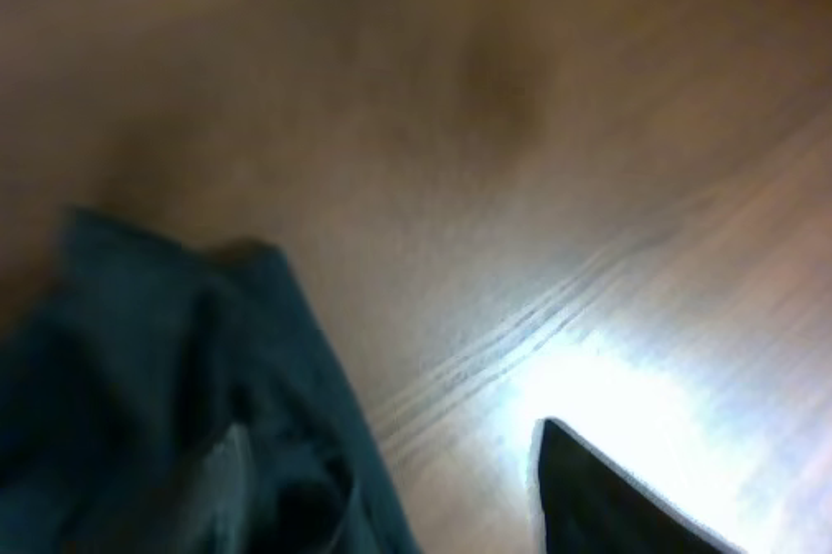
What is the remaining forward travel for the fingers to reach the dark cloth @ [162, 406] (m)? Looks like 0.121 metres.
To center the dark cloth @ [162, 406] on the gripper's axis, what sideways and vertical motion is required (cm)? The sideways and vertical offset from the gripper's axis to the dark cloth @ [162, 406] is 10.7 centimetres to the left and 9.8 centimetres down.
